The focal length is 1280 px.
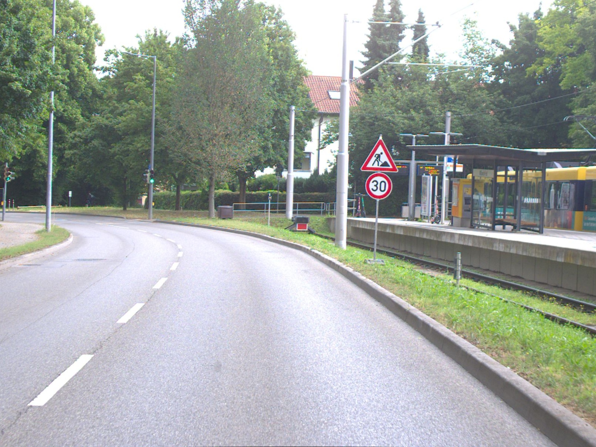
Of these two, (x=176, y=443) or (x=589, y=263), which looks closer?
(x=176, y=443)

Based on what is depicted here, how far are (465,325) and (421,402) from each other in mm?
4277

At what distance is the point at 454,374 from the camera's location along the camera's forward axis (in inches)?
433

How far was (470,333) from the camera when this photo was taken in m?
12.9

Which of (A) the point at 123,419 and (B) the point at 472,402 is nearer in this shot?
(A) the point at 123,419

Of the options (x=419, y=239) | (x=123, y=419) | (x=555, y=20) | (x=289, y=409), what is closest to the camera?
(x=123, y=419)

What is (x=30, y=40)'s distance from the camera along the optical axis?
41813mm

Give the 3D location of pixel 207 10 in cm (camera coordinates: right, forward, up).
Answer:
(-497, 7010, 1164)

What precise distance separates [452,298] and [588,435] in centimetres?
1022

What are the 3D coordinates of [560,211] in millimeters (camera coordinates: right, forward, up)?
(10783, 52582, 474)

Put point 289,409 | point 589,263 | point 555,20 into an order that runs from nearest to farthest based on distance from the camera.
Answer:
point 289,409, point 589,263, point 555,20

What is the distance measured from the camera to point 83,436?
8056 millimetres

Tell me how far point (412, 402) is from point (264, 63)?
202 ft

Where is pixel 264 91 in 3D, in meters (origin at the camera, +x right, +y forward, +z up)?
(-1.86, 70.63, 7.27)

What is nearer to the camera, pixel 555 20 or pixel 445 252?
pixel 445 252

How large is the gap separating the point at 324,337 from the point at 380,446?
240 inches

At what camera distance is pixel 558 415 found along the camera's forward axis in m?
8.10

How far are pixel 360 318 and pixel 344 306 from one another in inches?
66.2

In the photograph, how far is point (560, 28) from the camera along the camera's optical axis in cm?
7654

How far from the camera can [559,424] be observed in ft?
26.2

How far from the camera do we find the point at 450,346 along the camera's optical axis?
12616mm

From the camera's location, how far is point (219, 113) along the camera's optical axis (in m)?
70.9

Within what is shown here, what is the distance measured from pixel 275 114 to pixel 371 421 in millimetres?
63187
